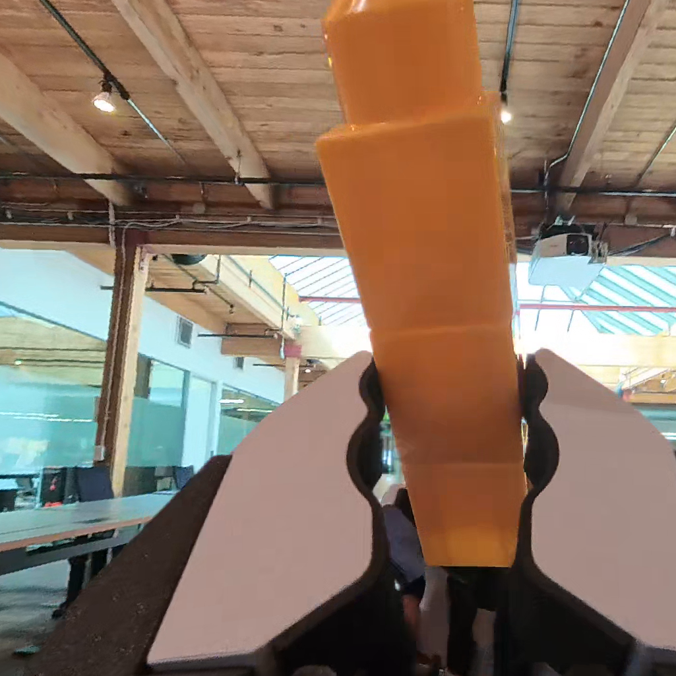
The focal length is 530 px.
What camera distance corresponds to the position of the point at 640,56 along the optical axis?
8.707 ft

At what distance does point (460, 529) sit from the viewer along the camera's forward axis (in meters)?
0.130

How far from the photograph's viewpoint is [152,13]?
3127 millimetres

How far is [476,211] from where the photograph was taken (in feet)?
0.310

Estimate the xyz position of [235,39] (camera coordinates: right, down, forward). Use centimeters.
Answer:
(-51.8, -167.5, 342.9)

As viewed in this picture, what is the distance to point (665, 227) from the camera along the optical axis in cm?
413.2

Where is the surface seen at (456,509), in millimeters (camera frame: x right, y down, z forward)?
(31, 44, 128)

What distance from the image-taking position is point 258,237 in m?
4.957

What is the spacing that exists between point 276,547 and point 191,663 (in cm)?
1.8

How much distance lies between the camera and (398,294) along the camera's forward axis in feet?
0.348

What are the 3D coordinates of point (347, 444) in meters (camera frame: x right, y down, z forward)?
(0.003, 0.020, 0.095)

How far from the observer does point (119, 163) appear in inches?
195.98

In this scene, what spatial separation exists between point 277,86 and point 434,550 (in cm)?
396.8

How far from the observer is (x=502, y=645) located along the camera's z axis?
0.610 feet
